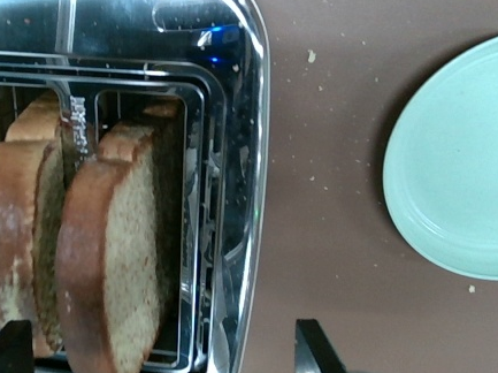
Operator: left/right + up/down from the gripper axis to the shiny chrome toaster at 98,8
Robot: 2.5 cm left and 11.8 cm up, roughly.
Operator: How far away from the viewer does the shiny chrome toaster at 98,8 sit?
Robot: Looks like 16.5 cm.
